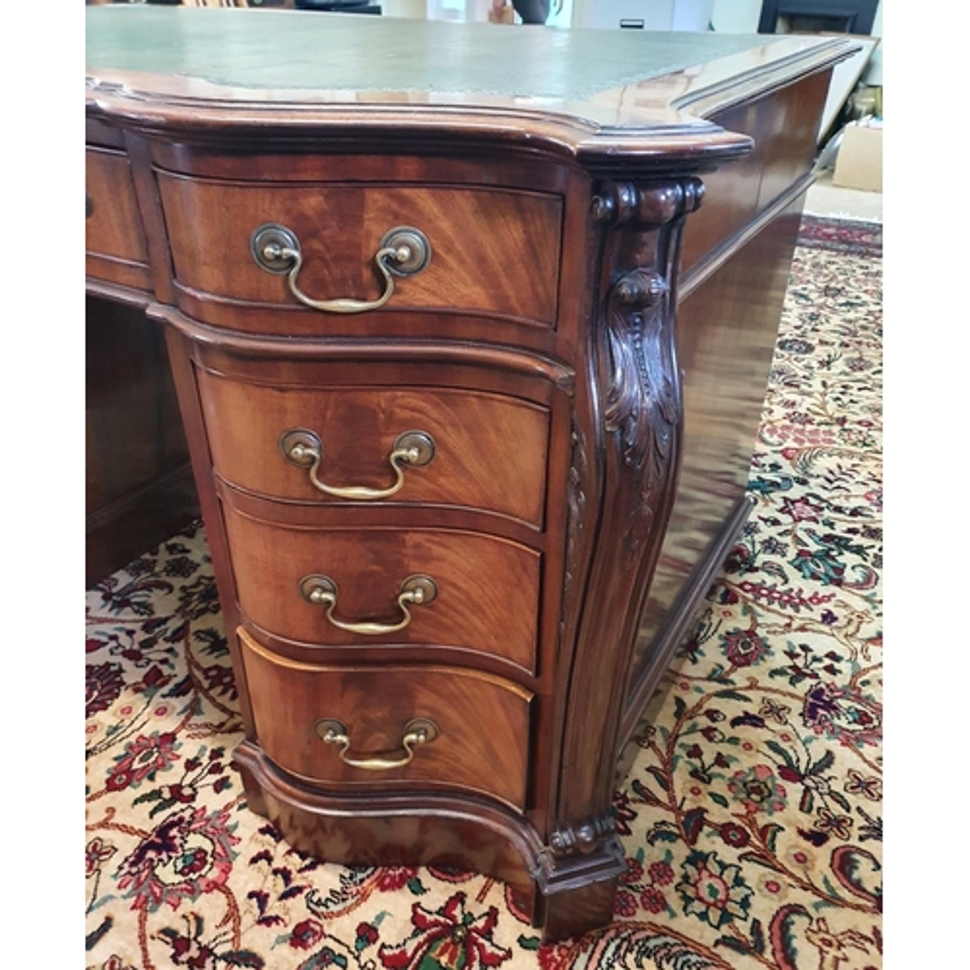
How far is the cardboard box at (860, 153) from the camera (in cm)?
416.8
